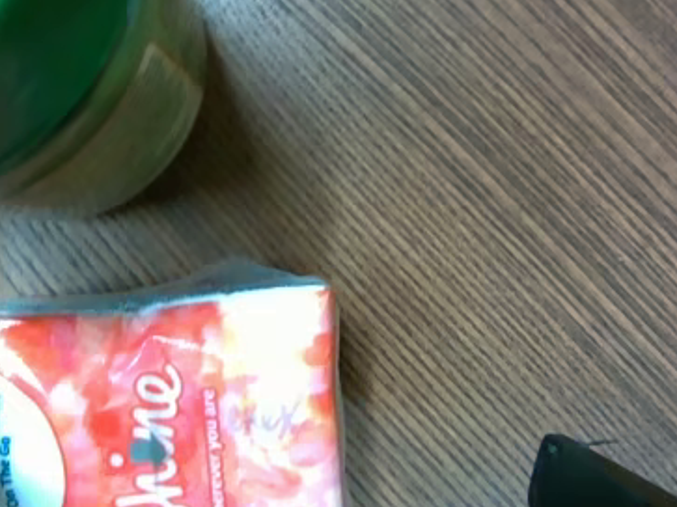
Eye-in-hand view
Can you tell how far the spot at x=375, y=107 is from the camera? Round it.
=> 5 inches
Depth estimate for the spot at x=280, y=168, please. Round it.
=> 5 inches
Let me know the depth of the spot at x=90, y=491. Round it.
=> 4 inches
How far is the spot at x=657, y=444 from me, looking through this camera? Round it.
=> 6 inches
The spot at x=150, y=41 is how far from the camera? Round it.
=> 3 inches
Where along the depth axis is the spot at x=17, y=407, counting from the camera? Round it.
=> 4 inches
does the spot at x=666, y=69 exceed 3.9 inches in distance from the camera
=> yes
